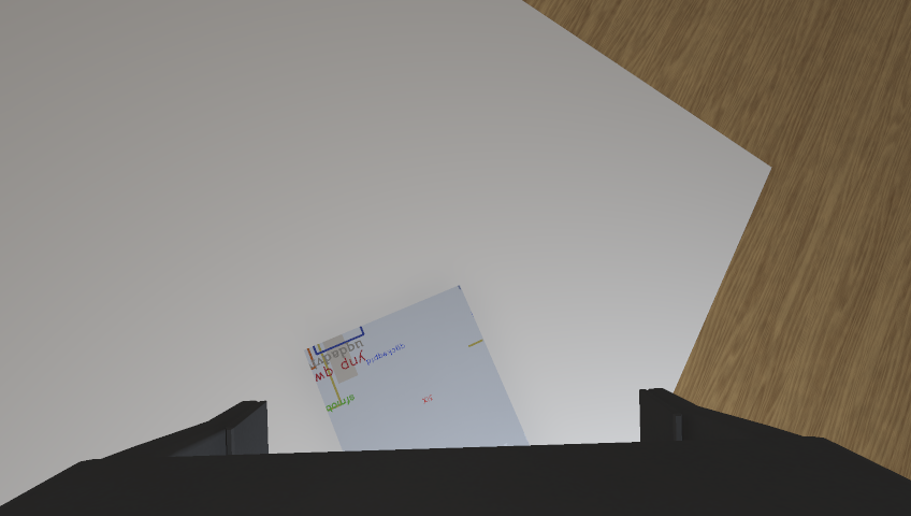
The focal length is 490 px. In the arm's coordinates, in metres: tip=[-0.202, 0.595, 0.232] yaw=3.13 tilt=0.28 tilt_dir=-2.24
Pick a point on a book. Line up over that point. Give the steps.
Book: pixel (416, 382)
Going straight down, the gripper lands at: (396, 386)
Gap right in the picture ~ 0.016 m
Gap up in the picture ~ 0.003 m
Picture right, in the arm's axes = (cos(yaw), sin(yaw)) = (cos(3.13), sin(3.13)) = (-1.000, 0.012)
Picture up, in the arm's axes = (-sin(yaw), cos(yaw)) = (-0.012, -1.000)
Move = gap right * picture right + gap up * picture up = 0.016 * (-1.000, 0.012) + 0.003 * (-0.012, -1.000) = (-0.016, -0.003) m
Target = tip + move = (-0.202, 0.595) + (-0.016, -0.003) = (-0.218, 0.592) m
Distance to move = sqrt((-0.016)**2 + (-0.003)**2) = 0.016 m
Lined up to begin with (within 0.02 m)? 0.016 < 0.02, so yes
